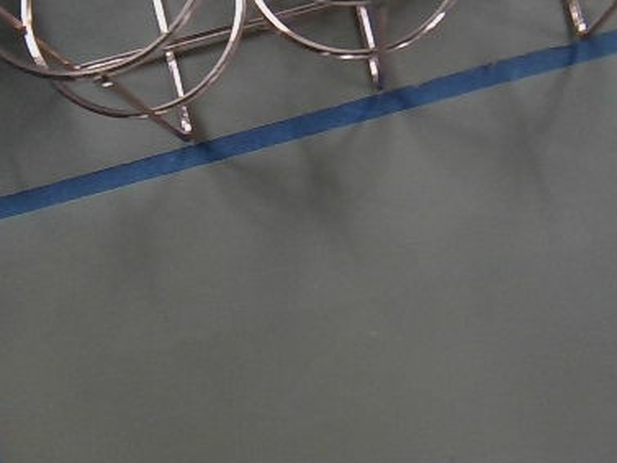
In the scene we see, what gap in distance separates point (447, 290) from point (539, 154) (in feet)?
0.232

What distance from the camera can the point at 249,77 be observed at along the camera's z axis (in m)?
0.348

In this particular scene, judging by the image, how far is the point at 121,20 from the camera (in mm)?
353

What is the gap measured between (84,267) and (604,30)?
0.253 metres

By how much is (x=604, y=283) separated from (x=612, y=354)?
0.100 ft

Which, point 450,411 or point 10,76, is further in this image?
point 10,76

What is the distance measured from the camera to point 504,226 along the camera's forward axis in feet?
1.105

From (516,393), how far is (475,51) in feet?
0.494

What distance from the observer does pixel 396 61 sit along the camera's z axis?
0.343 metres

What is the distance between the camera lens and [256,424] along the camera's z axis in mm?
340

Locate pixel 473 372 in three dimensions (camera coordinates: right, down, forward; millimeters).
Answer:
(72, 62, 335)

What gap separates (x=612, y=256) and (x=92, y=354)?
9.28 inches

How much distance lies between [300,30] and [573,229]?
14.9cm

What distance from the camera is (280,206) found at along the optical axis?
1.129 ft

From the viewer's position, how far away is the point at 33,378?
1.144ft

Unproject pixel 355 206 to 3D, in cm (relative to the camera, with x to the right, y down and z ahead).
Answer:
(2.1, -1.1, 34.2)

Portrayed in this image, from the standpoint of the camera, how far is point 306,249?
342mm

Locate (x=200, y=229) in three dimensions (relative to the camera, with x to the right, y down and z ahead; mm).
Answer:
(-49, -1, 346)

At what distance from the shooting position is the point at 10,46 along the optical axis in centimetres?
35.7
